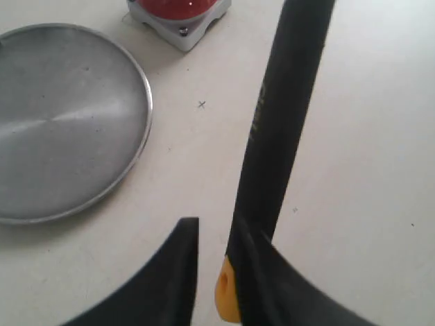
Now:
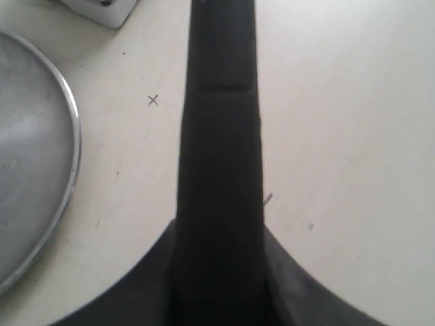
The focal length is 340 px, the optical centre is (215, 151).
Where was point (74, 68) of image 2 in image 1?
[153, 74]
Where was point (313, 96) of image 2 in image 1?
[316, 122]
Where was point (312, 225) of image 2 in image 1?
[296, 209]
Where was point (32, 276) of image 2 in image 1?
[104, 203]
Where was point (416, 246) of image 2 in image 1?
[368, 239]
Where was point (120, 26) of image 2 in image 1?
[188, 51]
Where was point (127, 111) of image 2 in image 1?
[183, 109]
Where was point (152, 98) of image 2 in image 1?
[201, 103]
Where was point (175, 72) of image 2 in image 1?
[221, 88]
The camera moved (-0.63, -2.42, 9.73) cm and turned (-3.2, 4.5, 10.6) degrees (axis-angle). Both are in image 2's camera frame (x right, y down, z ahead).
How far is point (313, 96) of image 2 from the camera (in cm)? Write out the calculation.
Match in image 1: (316, 122)
Lens distortion: small
Corrected for the turn = (316, 122) rotated by (3.2, -4.5, -10.6) degrees = (280, 88)
Disparity in x = 280 − 313 = -33 px
Pixels from centre = 280 − 215 = 65 px
Depth = (focal length × move right − pixels from centre × move ahead) / disparity = (340 × (-0.63) − 65 × 9.73) / (-33) = (-214.2 − 632.45) / (-33) = -846.65 / (-33) = 25.7 cm
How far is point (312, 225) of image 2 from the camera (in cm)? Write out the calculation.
Match in image 1: (296, 209)
Lens distortion: small
Corrected for the turn = (296, 209) rotated by (3.2, -4.5, -10.6) degrees = (275, 176)
Disparity in y = 176 − 225 = -49 px
Pixels from centre = 176 − 151 = 25 px
Depth = (focal length × move down − pixels from centre × move ahead) / disparity = (340 × (-2.42) − 25 × 9.73) / (-49) = (-822.8 − 243.25) / (-49) = -1066.05 / (-49) = 21.8 cm
